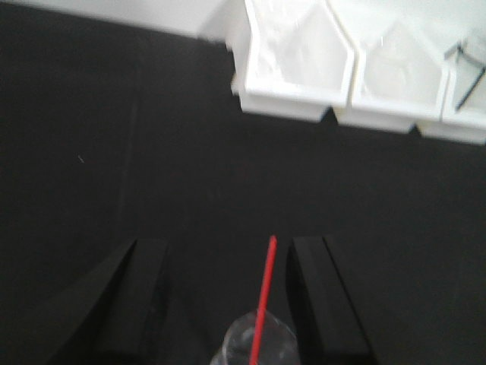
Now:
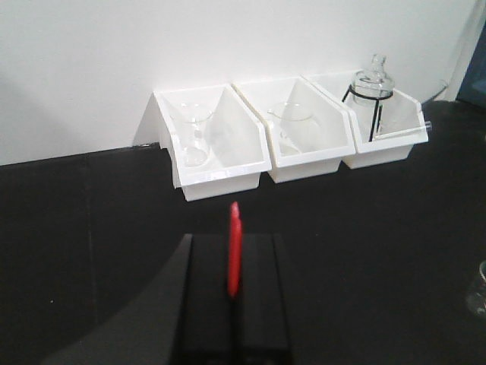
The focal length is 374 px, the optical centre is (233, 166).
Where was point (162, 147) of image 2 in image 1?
[228, 49]
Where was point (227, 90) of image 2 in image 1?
[321, 6]
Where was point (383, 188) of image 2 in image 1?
[452, 166]
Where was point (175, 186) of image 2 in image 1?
[234, 92]
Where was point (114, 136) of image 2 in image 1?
[181, 18]
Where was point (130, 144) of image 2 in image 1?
[196, 35]
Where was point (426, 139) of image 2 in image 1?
out of view
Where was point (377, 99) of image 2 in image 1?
[484, 70]
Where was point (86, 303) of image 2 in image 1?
[118, 175]
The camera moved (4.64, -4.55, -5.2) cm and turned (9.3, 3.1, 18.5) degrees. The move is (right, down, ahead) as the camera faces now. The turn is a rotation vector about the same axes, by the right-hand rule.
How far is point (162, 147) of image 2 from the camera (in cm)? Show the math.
Match in image 1: (228, 49)
Lens distortion: small
Without the rotation = (228, 49) rotated by (-9.3, -3.1, -18.5) degrees = (182, 122)
Disparity in y = 122 - 147 = -25 px
Pixels from centre = 122 - 166 = -44 px
Depth = (focal length × move down - pixels from centre × move ahead) / disparity = (374 × (-4.55) - (-44) × (-5.2)) / (-25) = (-1701.7 - 228.8) / (-25) = -1930.5 / (-25) = 77.2 cm
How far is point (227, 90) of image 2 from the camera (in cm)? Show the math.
Match in image 1: (321, 6)
Lens distortion: small
Without the rotation = (321, 6) rotated by (-9.3, -3.1, -18.5) degrees = (254, 59)
Disparity in y = 59 - 90 = -31 px
Pixels from centre = 59 - 166 = -107 px
Depth = (focal length × move down - pixels from centre × move ahead) / disparity = (374 × (-4.55) - (-107) × (-5.2)) / (-31) = (-1701.7 - 556.4) / (-31) = -2258.1 / (-31) = 72.8 cm
